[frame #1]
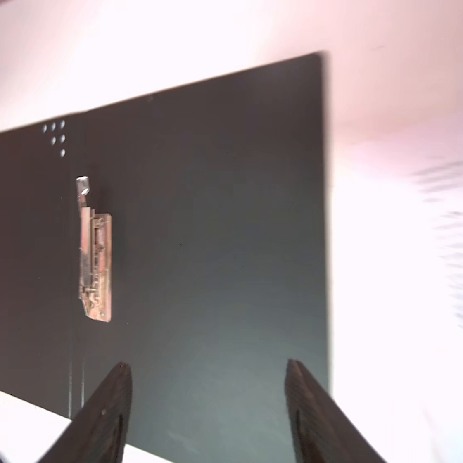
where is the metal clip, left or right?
Left

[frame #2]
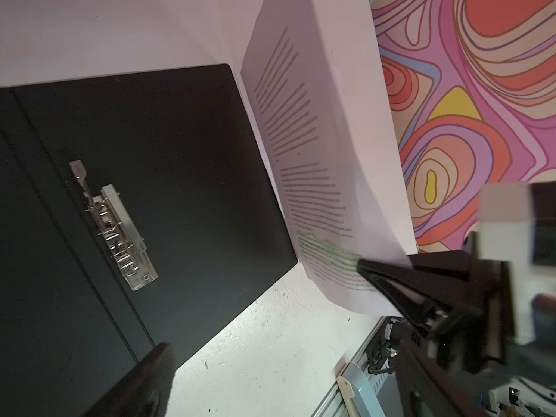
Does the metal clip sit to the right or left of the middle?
Left

